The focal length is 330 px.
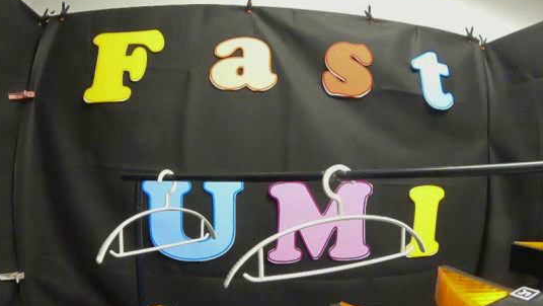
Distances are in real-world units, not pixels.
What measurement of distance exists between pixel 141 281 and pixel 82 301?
0.268 meters

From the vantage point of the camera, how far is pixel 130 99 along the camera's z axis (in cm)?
100.9

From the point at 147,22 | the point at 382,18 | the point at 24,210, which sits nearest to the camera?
the point at 24,210

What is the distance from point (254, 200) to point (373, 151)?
459mm

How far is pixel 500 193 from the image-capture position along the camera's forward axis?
1124mm

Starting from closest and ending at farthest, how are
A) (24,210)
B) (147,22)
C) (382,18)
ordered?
(24,210)
(147,22)
(382,18)

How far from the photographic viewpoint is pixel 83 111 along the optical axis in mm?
970

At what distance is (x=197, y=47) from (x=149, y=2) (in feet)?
1.261

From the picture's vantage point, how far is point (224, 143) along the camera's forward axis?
1.054 metres

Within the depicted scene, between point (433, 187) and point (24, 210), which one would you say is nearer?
point (24, 210)

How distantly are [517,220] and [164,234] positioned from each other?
134.4 cm

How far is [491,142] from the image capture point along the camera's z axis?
1192 mm

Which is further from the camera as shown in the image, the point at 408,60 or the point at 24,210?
the point at 408,60

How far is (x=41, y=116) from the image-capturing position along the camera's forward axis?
92.9 cm

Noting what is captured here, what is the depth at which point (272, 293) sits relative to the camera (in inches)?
38.00

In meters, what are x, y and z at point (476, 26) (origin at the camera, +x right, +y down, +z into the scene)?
(1.162, -0.805, 1.423)

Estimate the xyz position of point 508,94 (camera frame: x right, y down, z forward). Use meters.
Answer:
(1.065, -0.300, 1.148)

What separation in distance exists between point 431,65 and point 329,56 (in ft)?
1.541

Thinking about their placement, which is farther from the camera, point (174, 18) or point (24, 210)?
point (174, 18)

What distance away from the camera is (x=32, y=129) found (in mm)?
907

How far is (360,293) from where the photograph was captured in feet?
3.267

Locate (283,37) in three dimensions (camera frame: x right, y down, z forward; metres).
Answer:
(0.048, -0.495, 1.156)

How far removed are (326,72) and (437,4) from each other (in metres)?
0.994
